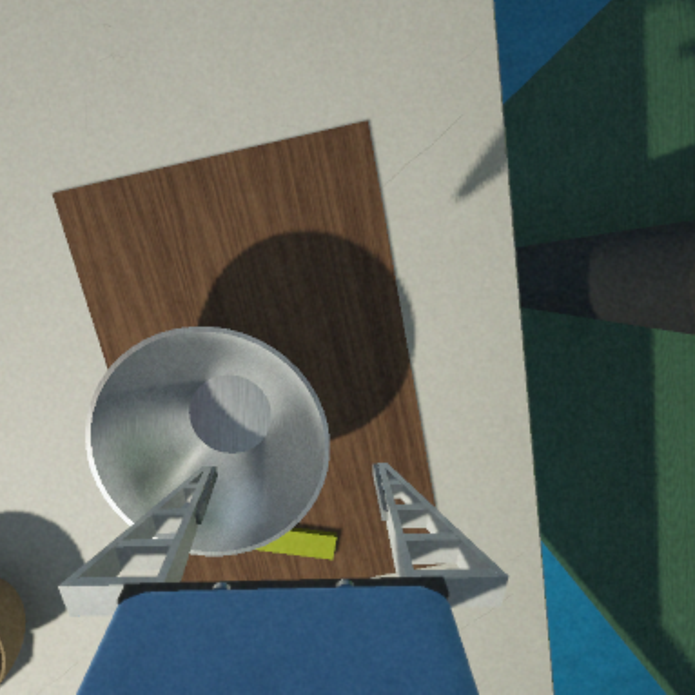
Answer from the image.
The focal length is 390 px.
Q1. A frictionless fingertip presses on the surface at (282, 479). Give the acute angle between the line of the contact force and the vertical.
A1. 53 deg

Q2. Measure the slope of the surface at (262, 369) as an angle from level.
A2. 52 deg

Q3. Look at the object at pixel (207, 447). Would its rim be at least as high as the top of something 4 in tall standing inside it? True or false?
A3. false

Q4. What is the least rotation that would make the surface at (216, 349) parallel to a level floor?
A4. 54 deg

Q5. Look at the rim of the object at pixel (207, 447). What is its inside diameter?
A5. 6 in

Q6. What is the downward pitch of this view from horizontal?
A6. 79 deg

